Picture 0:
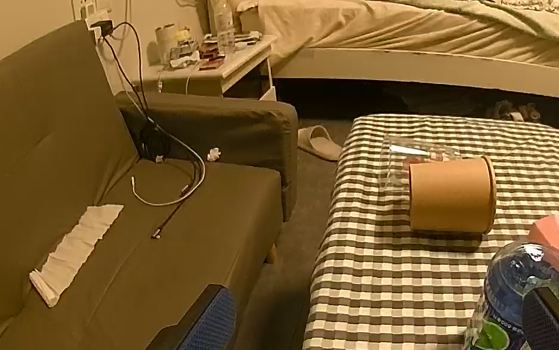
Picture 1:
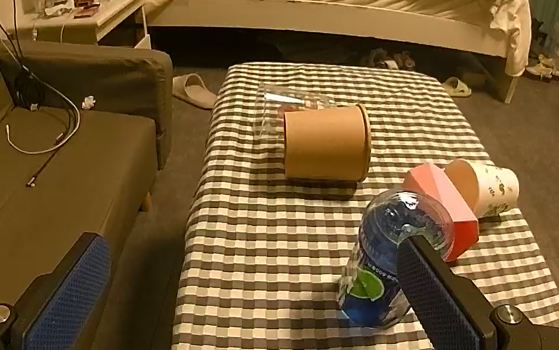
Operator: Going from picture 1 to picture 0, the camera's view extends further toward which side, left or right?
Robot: left
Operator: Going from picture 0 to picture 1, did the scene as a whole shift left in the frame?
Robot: yes
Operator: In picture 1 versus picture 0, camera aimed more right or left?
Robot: right
